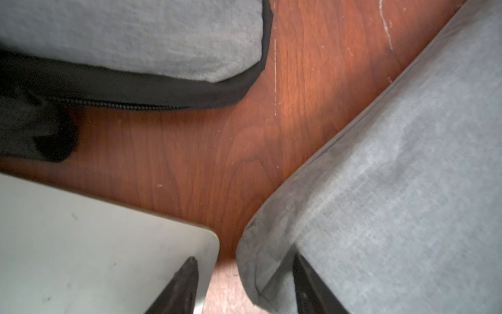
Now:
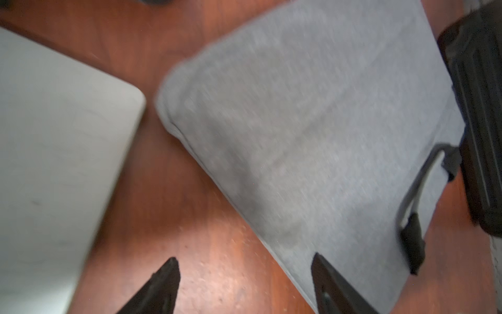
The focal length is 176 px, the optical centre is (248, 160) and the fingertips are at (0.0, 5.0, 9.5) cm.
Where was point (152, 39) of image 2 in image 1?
[223, 147]
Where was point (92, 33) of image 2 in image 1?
[157, 158]
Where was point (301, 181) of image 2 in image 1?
out of view
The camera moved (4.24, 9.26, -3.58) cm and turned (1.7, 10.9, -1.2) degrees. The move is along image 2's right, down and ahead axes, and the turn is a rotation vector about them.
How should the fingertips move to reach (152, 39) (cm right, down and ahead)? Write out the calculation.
In image 1: (223, 147)
Lens distortion: small
With the camera's turn undone = (223, 147) rotated by (-1.7, -10.9, 1.2) degrees = (188, 151)
Parallax in y = 151 - 39 = 112 px
Pixels from centre = 151 - 160 = -9 px
Depth = (focal length * move down - pixels from centre * move ahead) / parallax = (176 * 9.26 - (-9) * (-3.58)) / 112 = (1629.76 - 32.22) / 112 = 1597.54 / 112 = 14.3 cm
Right of the camera: about -7.8 cm
Down from the camera: about -9.2 cm
Offset = (right, down, depth) - fingertips = (-7.8, -9.2, 14.3) - (0.0, 5.0, 9.5) = (-7.8, -14.2, 4.8) cm
Between the fingers? no
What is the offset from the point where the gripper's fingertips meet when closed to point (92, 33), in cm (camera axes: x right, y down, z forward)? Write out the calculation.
In image 1: (157, 158)
Lens distortion: small
With the camera's turn undone = (157, 158) rotated by (-1.7, -10.9, 1.2) degrees = (109, 161)
Parallax in y = 161 - 33 = 128 px
Pixels from centre = 161 - 160 = 1 px
Depth = (focal length * move down - pixels from centre * move ahead) / parallax = (176 * 9.26 - 1 * (-3.58)) / 128 = (1629.76 - (-3.58)) / 128 = 1633.34 / 128 = 12.8 cm
Right of the camera: about -11.4 cm
Down from the camera: about -8.7 cm
Offset = (right, down, depth) - fingertips = (-11.4, -8.7, 12.8) - (0.0, 5.0, 9.5) = (-11.4, -13.7, 3.3) cm
Between the fingers? no
